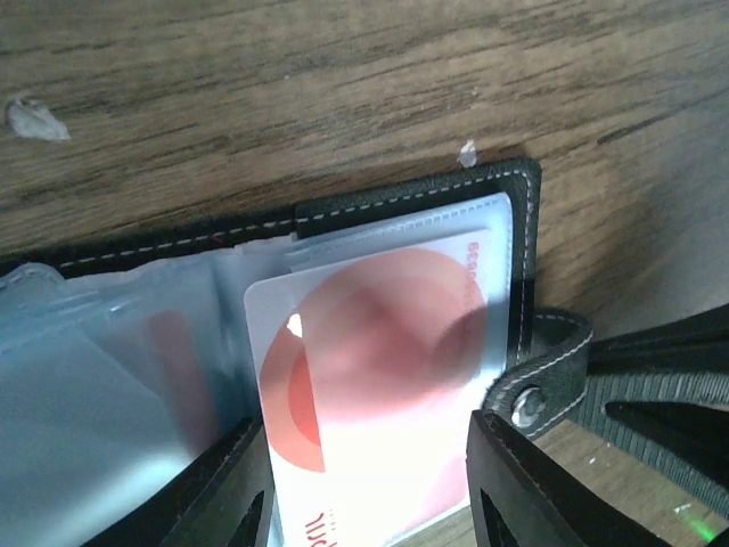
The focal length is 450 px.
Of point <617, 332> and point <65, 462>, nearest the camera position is point <65, 462>.
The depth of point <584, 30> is 3.8 inches.
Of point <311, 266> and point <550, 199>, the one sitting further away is point <550, 199>.
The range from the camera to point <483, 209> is 4.0 inches.
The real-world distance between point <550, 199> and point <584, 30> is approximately 1.5 inches.
